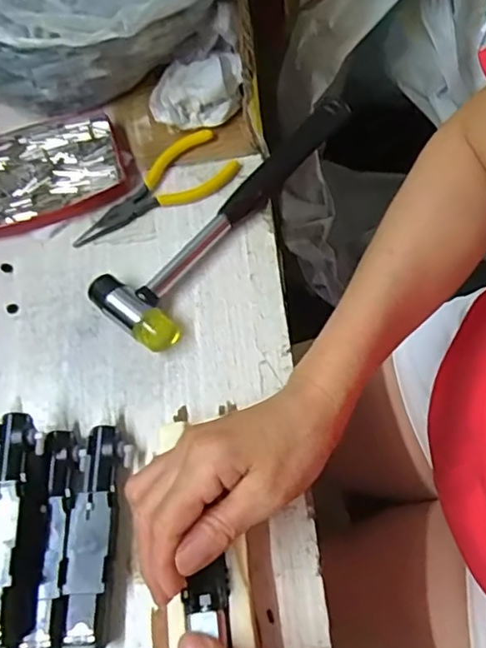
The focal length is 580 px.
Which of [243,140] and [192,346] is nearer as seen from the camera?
[192,346]

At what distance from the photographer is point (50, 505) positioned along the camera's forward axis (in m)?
0.340

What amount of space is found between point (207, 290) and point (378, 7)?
375 millimetres

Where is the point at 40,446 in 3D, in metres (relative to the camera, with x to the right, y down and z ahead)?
(-0.113, 0.071, 0.345)

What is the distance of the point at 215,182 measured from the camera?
432mm

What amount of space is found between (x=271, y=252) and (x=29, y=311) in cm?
17.0

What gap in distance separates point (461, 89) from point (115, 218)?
46.0 cm

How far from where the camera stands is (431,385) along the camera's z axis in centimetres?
44.9

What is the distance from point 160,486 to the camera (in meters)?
0.286

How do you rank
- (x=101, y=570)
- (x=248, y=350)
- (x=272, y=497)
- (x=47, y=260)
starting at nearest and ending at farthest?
(x=272, y=497) → (x=101, y=570) → (x=248, y=350) → (x=47, y=260)

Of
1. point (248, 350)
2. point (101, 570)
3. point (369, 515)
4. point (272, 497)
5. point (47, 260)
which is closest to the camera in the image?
point (272, 497)

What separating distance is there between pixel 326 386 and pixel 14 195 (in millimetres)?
289

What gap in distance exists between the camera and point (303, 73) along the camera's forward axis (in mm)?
607

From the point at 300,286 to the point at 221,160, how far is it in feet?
1.002

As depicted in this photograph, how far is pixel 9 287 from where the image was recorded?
426 mm

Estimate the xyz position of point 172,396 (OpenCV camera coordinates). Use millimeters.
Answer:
(-42, 48, 377)

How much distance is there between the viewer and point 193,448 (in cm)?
27.5

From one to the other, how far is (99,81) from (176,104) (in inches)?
2.28

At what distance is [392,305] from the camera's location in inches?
12.66

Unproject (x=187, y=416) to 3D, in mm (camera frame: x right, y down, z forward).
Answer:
(-33, 59, 373)

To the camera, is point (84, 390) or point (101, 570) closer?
point (101, 570)

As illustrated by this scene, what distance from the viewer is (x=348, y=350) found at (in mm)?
308
